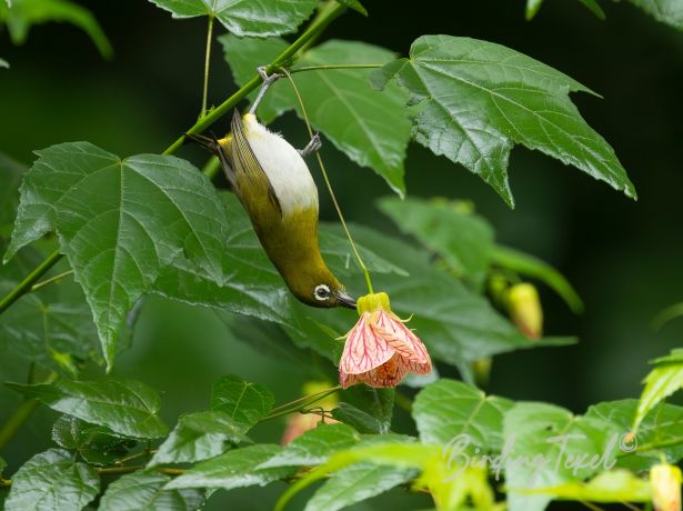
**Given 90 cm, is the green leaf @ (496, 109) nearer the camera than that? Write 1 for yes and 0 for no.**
1

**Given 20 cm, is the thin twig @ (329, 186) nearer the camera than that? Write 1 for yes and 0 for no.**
0

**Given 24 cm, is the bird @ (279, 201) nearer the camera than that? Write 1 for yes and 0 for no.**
0

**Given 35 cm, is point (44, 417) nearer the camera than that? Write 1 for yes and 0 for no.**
0

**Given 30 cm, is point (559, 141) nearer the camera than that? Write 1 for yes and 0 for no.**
0

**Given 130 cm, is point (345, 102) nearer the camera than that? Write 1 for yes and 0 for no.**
1

